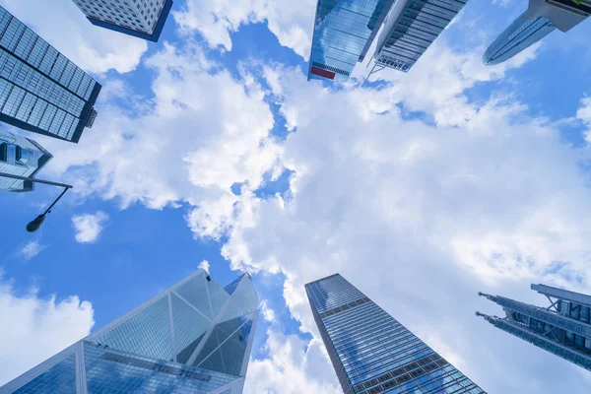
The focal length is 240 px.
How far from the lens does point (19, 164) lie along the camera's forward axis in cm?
7231

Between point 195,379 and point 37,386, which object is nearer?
point 37,386

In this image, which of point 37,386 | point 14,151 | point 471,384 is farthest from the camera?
point 14,151

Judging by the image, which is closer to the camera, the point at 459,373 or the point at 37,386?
the point at 37,386

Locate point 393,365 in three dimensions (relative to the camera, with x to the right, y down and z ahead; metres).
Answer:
(26.74, 46.10, 66.00)

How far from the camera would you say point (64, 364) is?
168 ft

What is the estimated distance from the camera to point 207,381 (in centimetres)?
6494

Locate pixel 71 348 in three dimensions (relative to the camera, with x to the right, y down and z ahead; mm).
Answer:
(-51712, 34891, 55812)

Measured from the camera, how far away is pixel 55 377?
47281mm

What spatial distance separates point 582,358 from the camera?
54375 millimetres

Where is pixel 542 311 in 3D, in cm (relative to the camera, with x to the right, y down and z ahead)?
(6701, 3117, 6569)

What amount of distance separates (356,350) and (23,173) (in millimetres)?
122307

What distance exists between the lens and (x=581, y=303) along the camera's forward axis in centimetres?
5231

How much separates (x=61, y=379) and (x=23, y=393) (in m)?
5.08

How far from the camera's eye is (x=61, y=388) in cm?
4538

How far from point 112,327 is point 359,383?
69.1 meters

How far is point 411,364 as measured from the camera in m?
65.5

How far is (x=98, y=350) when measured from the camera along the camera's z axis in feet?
195

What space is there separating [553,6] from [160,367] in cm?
8942

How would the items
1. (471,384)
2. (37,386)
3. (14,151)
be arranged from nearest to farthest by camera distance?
(37,386) → (471,384) → (14,151)

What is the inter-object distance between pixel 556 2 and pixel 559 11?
0.96ft

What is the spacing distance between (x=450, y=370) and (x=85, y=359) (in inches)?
3463

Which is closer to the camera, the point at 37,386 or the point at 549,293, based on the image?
the point at 37,386
